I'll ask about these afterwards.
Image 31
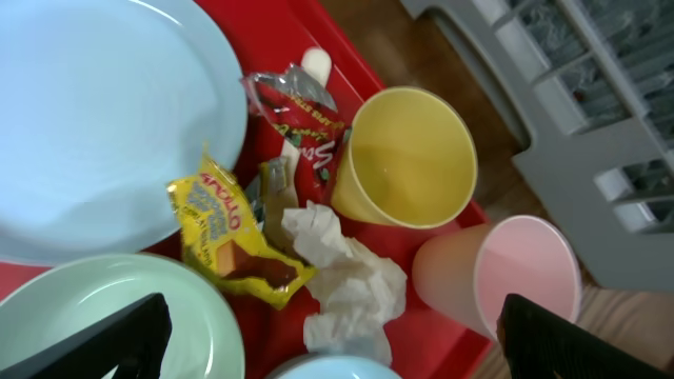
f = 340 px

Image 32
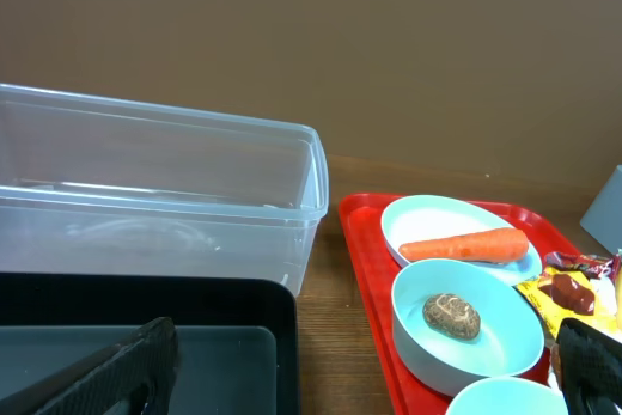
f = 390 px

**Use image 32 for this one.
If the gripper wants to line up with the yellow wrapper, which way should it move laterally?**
Right.

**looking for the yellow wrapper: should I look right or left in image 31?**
Left.

